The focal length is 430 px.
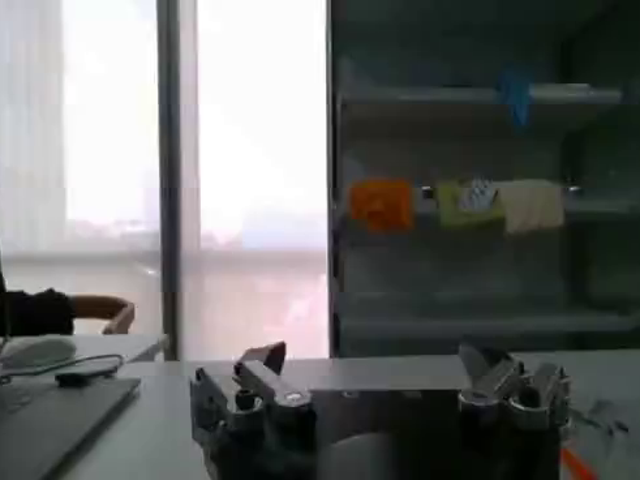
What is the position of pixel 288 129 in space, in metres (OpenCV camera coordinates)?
(-0.129, -0.465, 1.837)

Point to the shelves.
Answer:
[503, 234]

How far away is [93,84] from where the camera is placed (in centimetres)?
190.2

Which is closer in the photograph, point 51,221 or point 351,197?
point 351,197

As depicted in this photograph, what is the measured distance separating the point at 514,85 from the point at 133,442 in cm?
130.9

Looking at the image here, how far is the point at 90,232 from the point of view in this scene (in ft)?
6.243

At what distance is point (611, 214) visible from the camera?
1.299 meters

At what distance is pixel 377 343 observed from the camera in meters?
1.573

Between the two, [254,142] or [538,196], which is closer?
[538,196]

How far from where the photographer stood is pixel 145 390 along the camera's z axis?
23.10 inches

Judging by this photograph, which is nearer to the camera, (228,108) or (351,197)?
(351,197)

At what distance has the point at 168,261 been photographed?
6.097ft

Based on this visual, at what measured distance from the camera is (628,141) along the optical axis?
4.174ft

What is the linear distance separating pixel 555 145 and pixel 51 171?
2088 millimetres

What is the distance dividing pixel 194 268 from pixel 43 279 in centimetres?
65.5

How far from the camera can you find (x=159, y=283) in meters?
1.887

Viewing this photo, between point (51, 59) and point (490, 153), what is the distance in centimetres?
187.4

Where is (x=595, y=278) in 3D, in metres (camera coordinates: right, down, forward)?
(0.980, 0.136, 1.460)
